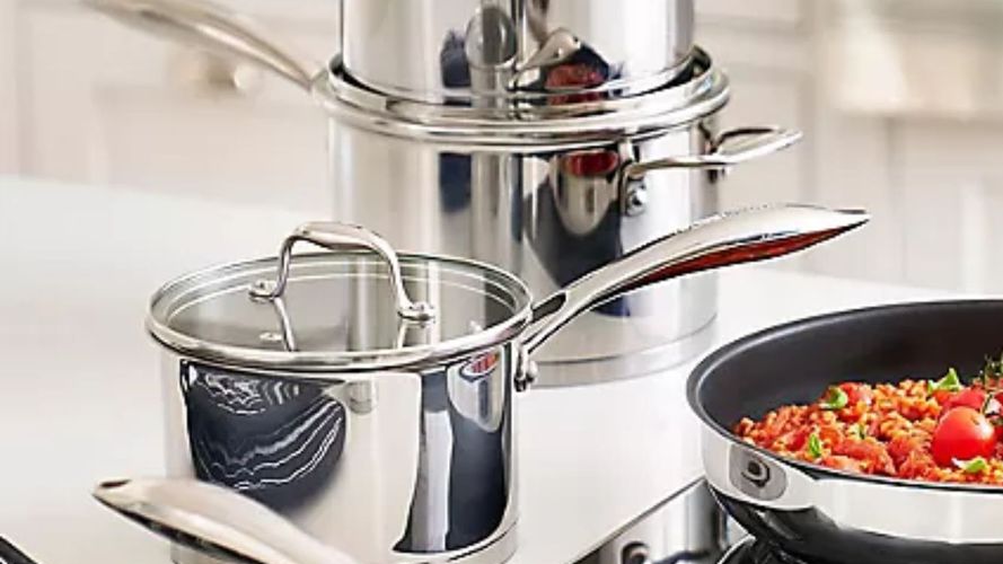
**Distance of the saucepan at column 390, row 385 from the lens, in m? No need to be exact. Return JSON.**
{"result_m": 1.7}

